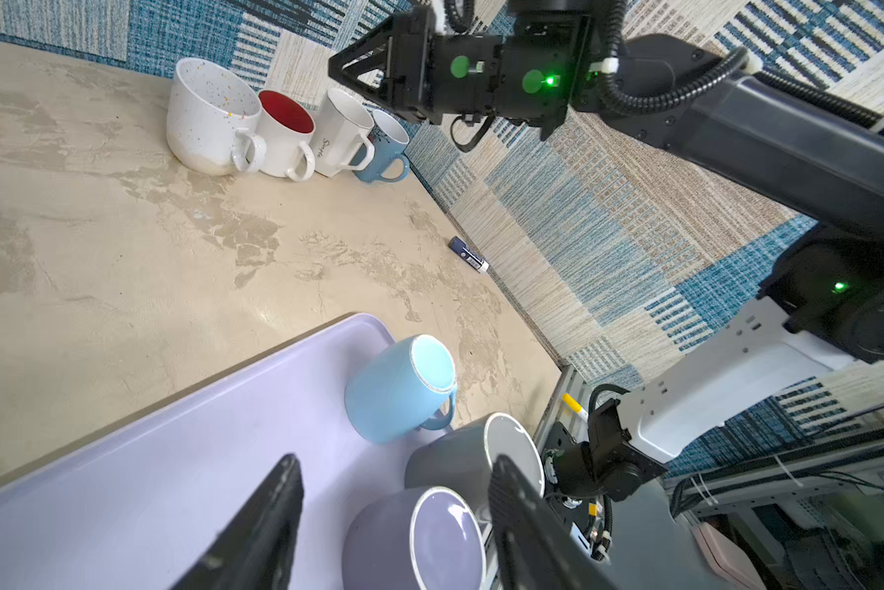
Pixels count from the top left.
Viewing this image upside down (turned, not mirrored), which side of the purple mug is the handle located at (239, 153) on, right or left? right
Would the purple mug need a longer hook than the handle to pull it in to the camera? no
In image pixels, stepping by dx = x of the purple mug minus x of the handle moves you which way, left or right? right
Suppose someone insists the purple mug is not closer to the camera than the handle. Are they right or wrong? wrong
